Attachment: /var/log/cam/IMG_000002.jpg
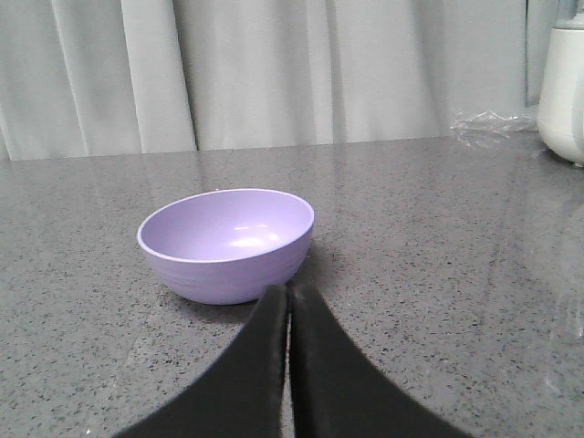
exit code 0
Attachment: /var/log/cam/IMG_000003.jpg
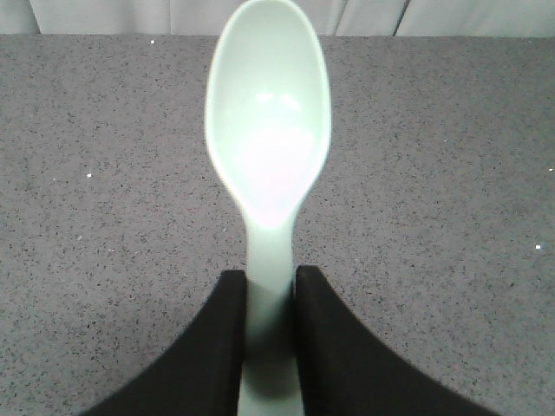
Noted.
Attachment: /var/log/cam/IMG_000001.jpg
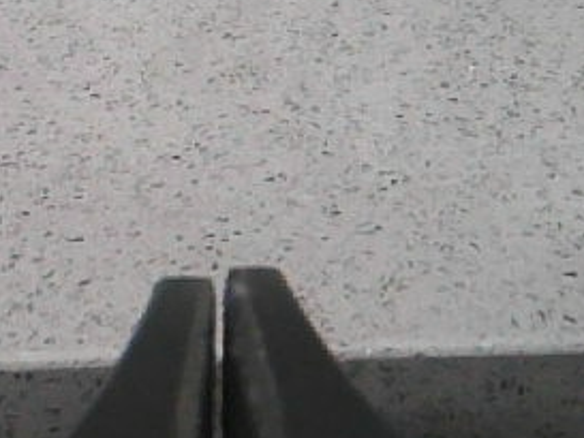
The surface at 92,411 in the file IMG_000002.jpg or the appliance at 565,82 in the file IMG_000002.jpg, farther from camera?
appliance at 565,82 in the file IMG_000002.jpg
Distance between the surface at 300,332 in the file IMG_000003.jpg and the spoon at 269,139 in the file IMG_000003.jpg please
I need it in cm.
6.7
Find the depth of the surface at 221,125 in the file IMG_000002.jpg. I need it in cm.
77.4
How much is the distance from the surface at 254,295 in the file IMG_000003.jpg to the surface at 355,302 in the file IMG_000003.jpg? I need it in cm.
34.7
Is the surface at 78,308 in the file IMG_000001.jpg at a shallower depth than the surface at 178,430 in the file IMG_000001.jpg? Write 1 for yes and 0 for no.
0
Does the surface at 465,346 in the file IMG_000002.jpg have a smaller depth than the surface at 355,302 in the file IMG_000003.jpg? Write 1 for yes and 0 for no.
1
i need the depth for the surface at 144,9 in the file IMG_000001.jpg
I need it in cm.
33.2
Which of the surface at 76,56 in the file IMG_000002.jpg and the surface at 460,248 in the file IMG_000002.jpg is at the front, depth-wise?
surface at 460,248 in the file IMG_000002.jpg
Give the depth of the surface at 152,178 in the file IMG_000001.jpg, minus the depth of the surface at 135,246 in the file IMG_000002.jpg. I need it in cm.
-17.5
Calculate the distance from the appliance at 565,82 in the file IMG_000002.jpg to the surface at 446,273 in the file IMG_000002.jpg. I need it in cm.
32.9
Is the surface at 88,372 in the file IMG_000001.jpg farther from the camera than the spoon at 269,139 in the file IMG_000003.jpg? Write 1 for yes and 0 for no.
1
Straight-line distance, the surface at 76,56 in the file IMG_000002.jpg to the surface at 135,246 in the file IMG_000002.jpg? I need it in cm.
43.2
